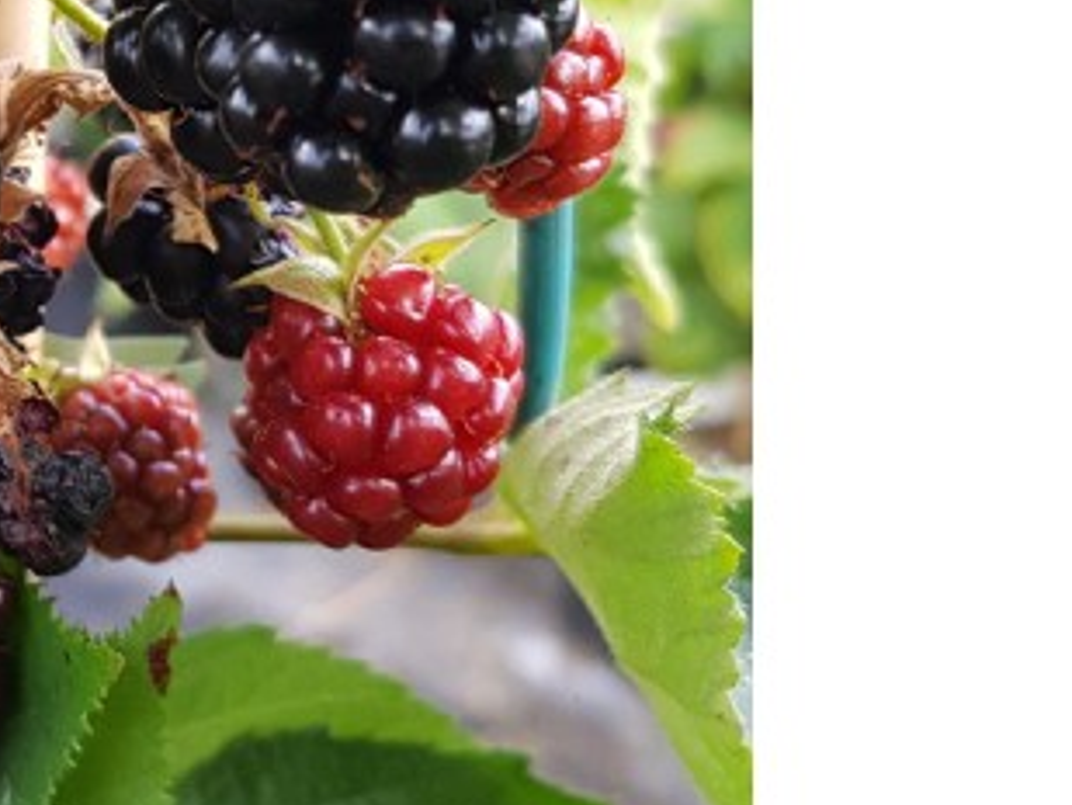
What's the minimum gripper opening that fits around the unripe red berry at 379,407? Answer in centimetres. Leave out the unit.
2.1
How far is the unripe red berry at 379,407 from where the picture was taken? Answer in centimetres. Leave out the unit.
27.3
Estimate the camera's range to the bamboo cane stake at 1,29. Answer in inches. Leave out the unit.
11.0
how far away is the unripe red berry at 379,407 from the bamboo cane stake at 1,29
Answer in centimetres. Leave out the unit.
3.8
